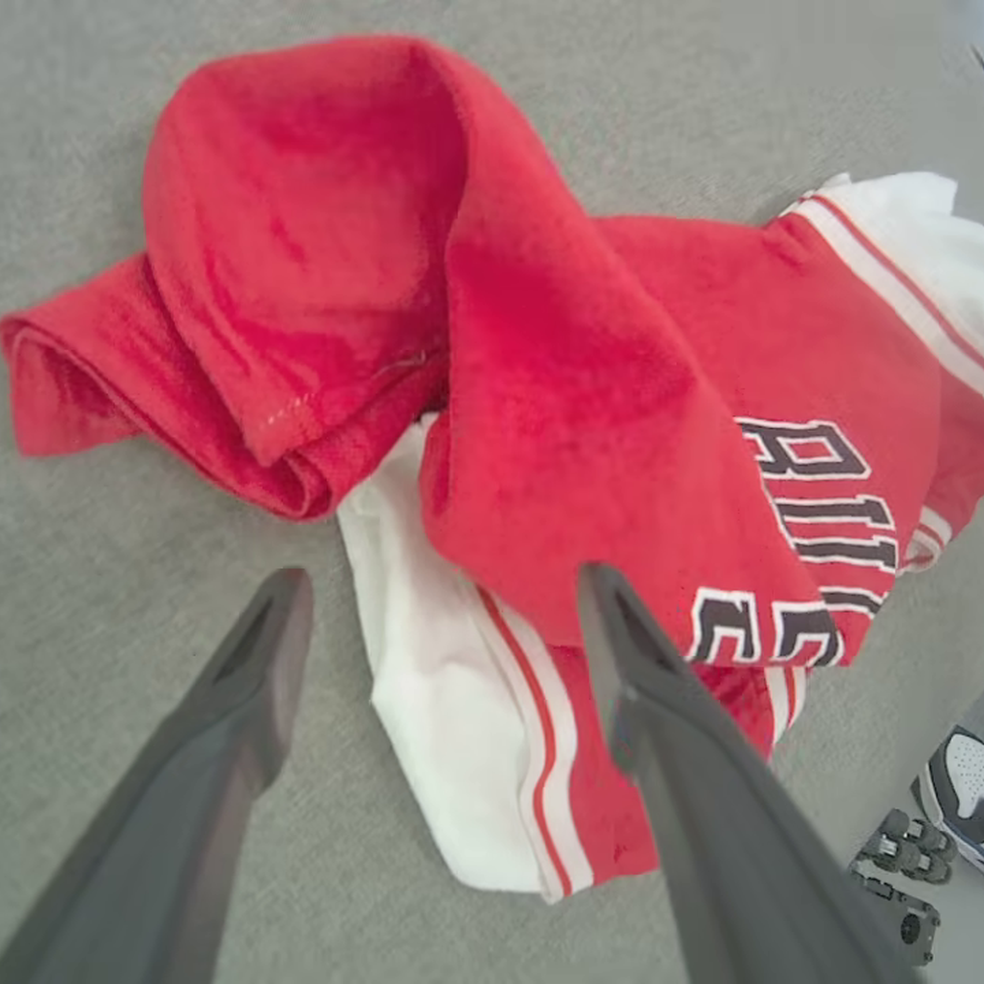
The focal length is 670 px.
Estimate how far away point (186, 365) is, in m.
0.157
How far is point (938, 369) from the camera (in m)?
0.267
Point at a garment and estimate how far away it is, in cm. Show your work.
Position in the image: (722, 448)
Endpoints: (201, 69), (849, 661)
Apparent size = sqrt((849 - 201)^2 + (661 - 69)^2) = 878 px
Physical size: about 23.0 cm
Depth = focal length * physical size / apparent size = 670 * 23.0 / 878 = 17.6 cm
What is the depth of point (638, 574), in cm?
15.7
